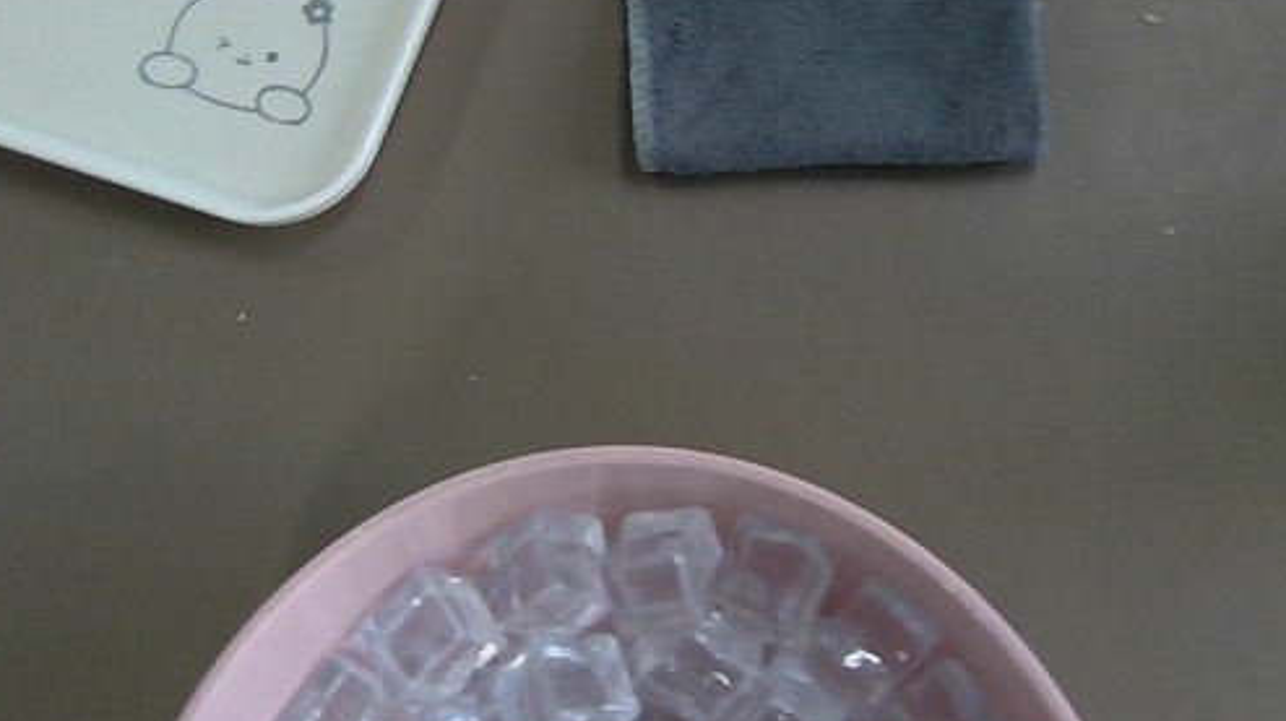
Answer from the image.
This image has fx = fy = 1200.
the ice at pixel (430, 633) est. width - 28 mm
